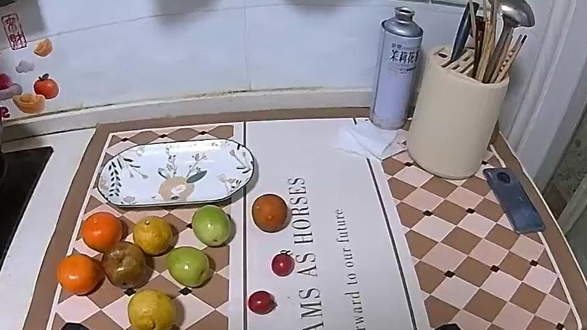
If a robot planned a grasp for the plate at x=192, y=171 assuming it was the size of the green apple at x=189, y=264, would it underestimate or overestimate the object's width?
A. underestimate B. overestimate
A.
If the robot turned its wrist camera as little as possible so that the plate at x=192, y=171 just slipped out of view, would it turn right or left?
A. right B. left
A.
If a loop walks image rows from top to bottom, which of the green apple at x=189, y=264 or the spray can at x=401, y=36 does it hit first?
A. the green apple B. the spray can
B.
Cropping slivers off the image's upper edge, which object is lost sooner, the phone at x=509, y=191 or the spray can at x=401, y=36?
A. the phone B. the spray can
B.
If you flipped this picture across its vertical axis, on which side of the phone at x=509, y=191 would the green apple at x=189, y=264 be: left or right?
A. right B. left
A.
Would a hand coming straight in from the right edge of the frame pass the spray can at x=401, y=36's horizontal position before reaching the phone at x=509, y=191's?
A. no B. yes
A.
